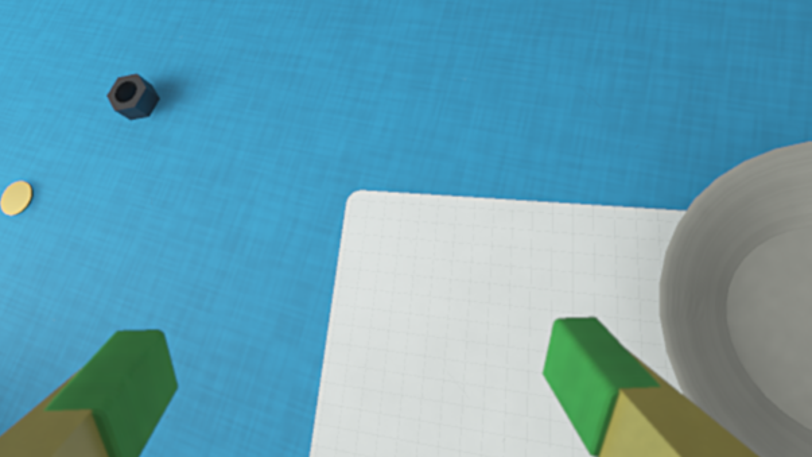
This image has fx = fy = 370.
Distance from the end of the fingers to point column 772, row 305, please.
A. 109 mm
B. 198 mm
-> B
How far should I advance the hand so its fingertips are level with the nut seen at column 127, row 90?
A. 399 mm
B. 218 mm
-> B
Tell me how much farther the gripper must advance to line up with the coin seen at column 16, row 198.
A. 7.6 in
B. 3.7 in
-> A
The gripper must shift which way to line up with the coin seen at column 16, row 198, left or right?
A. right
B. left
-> B
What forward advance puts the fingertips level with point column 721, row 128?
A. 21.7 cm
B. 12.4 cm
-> B
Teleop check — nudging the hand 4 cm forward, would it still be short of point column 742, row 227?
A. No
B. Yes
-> B
